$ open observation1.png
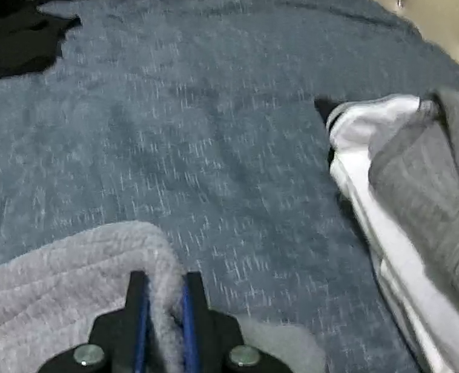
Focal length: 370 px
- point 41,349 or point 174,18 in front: point 41,349
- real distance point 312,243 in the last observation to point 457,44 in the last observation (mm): 443
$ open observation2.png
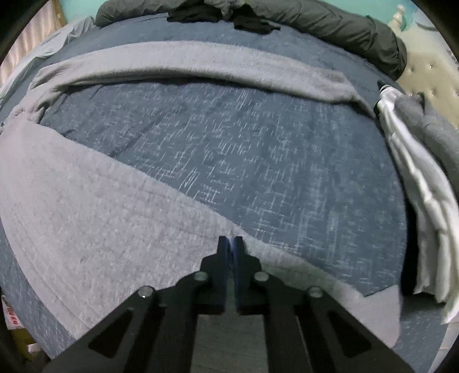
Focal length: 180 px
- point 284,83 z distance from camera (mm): 220
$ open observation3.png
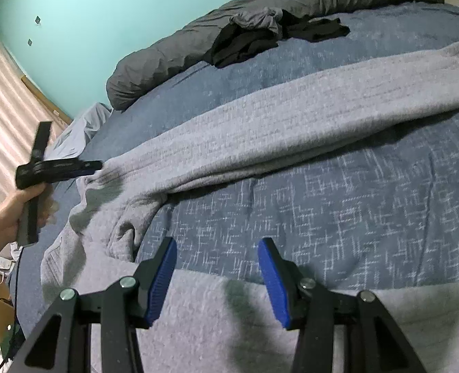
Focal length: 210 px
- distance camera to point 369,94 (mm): 191
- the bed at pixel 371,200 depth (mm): 142
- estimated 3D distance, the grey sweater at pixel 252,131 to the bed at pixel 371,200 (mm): 158
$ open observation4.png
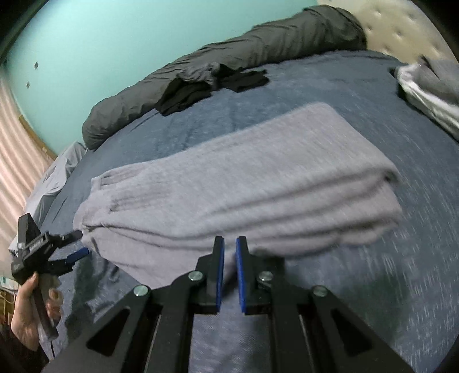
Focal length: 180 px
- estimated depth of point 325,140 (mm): 187
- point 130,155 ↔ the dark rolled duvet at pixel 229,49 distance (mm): 649
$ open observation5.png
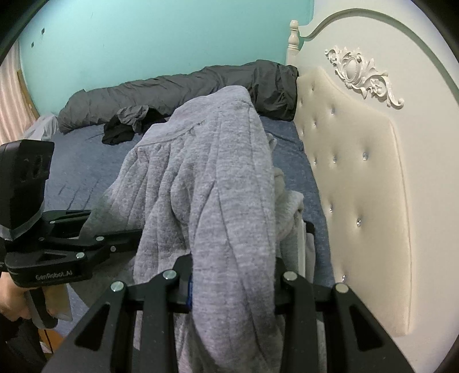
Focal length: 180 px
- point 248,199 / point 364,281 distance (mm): 339
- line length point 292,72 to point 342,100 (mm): 458
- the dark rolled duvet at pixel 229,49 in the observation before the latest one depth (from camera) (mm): 609
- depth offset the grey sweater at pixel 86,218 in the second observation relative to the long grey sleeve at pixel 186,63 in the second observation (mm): -99
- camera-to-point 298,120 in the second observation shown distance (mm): 201
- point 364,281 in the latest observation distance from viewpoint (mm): 240
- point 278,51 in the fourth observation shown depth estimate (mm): 558
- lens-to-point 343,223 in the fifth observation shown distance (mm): 357
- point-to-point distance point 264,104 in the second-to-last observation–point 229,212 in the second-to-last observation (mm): 317
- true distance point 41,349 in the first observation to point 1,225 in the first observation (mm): 171
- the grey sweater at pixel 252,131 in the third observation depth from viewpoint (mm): 248
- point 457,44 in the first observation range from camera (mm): 478
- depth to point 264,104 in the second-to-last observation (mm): 376
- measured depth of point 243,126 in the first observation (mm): 380
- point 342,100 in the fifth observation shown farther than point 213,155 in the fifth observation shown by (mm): 238
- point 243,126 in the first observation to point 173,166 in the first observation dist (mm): 91
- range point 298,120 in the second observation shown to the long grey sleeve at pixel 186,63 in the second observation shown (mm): 199
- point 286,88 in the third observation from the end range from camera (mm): 275
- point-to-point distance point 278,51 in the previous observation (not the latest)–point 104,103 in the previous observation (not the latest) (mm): 997
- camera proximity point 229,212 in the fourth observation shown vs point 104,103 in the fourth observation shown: point 229,212 in the fourth observation shown
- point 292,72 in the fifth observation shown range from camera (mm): 651
